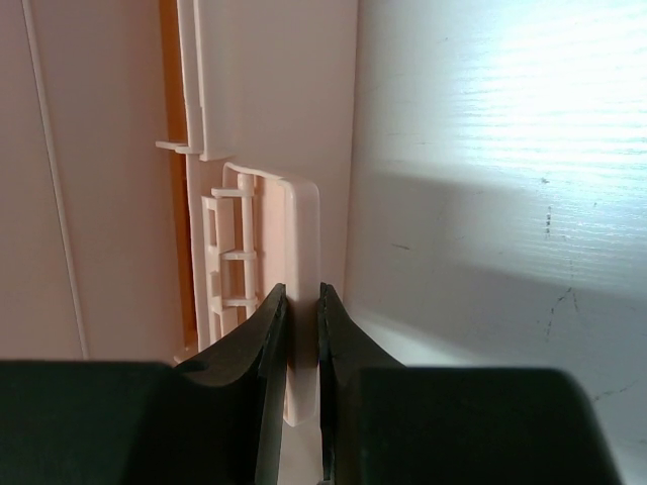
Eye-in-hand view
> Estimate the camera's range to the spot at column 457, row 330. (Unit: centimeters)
20.3
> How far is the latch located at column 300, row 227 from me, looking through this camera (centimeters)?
12.5
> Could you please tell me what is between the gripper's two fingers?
A pale plastic flap
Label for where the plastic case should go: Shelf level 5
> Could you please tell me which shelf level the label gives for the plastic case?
The label gives shelf level 5 for the plastic case.
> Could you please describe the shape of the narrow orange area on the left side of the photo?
A long, thin strip
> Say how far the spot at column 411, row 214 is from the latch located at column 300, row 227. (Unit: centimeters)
9.9
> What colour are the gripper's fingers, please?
The gripper's fingers are black.
